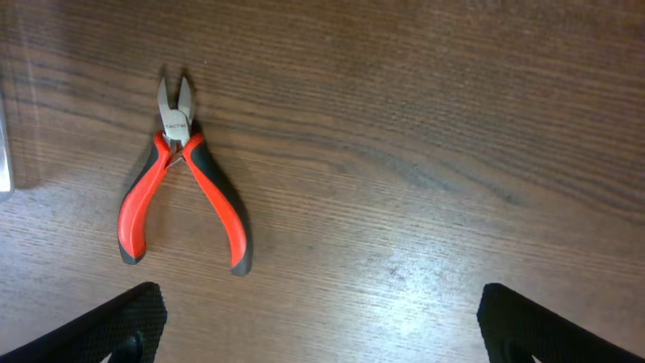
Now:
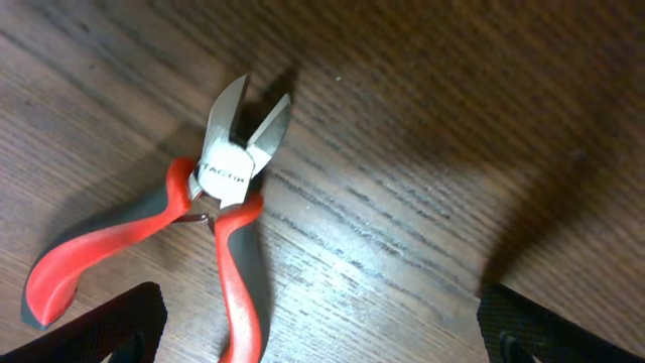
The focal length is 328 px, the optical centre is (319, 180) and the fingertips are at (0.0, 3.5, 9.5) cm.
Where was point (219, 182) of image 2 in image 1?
[174, 131]
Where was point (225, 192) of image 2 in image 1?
[180, 135]
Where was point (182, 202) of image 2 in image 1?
[165, 149]
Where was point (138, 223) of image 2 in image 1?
[151, 170]
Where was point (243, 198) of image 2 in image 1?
[189, 134]
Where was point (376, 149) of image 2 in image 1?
[241, 85]
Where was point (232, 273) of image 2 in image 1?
[203, 179]
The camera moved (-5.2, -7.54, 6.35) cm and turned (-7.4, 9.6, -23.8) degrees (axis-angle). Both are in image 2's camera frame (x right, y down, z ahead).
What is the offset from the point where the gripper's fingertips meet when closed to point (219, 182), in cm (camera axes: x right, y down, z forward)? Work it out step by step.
Match in image 1: (174, 131)
Lens distortion: small
Without the rotation = (174, 131) rotated by (7.4, -9.6, 23.8) degrees = (143, 6)
Shift in y = 6 - 182 = -176 px
Pixels from centre = 6 - 180 = -174 px
Depth = (focal length * move down - pixels from centre * move ahead) / shift = (328 * (-7.54) - (-174) * 6.35) / (-176) = (-2473.12 - (-1104.9)) / (-176) = -1368.22 / (-176) = 7.8 cm
Right of the camera = (x - centre x) * depth / focal length = (219 - 319) * 7.8 / 328 = -2.4 cm
Down from the camera = (y - centre y) * depth / focal length = (182 - 180) * 7.8 / 328 = 0.0 cm
Offset = (right, down, depth) - fingertips = (-2.4, 0.0, 7.8) - (0.0, 3.5, 9.5) = (-2.4, -3.5, -1.7) cm
Between the fingers? no
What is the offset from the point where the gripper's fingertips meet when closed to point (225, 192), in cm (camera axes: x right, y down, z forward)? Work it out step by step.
Match in image 1: (180, 135)
Lens distortion: small
Without the rotation = (180, 135) rotated by (7.4, -9.6, 23.8) degrees = (148, 14)
Shift in y = 14 - 192 = -178 px
Pixels from centre = 14 - 180 = -166 px
Depth = (focal length * move down - pixels from centre * move ahead) / shift = (328 * (-7.54) - (-166) * 6.35) / (-178) = (-2473.12 - (-1054.1)) / (-178) = -1419.02 / (-178) = 8.0 cm
Right of the camera = (x - centre x) * depth / focal length = (225 - 319) * 8.0 / 328 = -2.3 cm
Down from the camera = (y - centre y) * depth / focal length = (192 - 180) * 8.0 / 328 = 0.3 cm
Offset = (right, down, depth) - fingertips = (-2.3, 0.3, 8.0) - (0.0, 3.5, 9.5) = (-2.3, -3.2, -1.5) cm
Between the fingers? no
